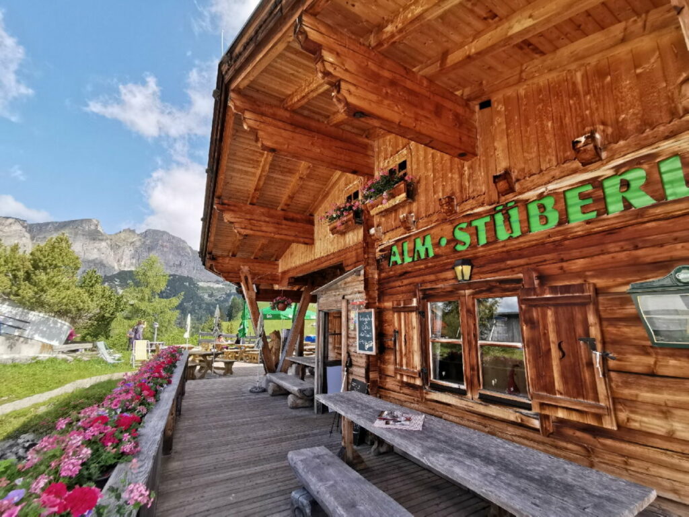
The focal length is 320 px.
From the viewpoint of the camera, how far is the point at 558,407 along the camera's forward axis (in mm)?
3082

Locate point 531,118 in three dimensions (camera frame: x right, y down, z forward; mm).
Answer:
(2208, -1651, 3738)

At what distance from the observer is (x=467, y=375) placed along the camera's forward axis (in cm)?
402

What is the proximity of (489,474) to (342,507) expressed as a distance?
1204mm

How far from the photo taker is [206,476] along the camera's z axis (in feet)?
14.0

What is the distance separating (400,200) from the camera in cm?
536

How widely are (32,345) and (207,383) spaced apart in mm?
18976

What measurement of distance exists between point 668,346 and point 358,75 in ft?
12.1

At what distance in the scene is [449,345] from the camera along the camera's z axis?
454 centimetres

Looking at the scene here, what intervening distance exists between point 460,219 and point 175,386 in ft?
17.2

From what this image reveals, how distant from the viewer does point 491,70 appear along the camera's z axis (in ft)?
13.0

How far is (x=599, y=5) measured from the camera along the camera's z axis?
292 centimetres

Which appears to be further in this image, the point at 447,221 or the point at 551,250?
the point at 447,221

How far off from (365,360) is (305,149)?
13.4 ft

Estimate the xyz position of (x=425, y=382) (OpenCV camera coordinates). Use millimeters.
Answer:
(1194, 1829, 4656)

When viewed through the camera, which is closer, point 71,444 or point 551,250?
point 71,444

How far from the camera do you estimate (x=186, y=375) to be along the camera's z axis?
11.1 meters

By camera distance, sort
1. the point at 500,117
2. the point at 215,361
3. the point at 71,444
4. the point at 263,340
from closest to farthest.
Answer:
the point at 71,444 → the point at 500,117 → the point at 263,340 → the point at 215,361

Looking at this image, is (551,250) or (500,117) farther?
(500,117)

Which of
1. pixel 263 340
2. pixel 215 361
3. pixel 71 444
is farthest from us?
pixel 215 361

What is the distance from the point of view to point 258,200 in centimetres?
877

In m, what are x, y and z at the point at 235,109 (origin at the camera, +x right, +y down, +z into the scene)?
(-1.79, -2.44, 5.17)

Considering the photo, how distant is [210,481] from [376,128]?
6534mm
